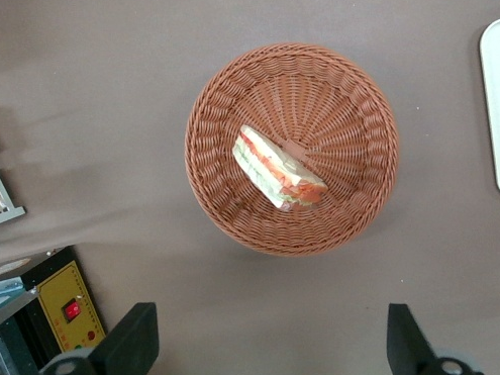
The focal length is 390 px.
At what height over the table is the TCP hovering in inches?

17.2 in

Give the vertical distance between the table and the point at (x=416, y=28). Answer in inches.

0.0 in

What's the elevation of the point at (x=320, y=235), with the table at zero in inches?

1.5 in

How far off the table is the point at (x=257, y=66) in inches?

1.6 in

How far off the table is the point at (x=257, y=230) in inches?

1.3 in

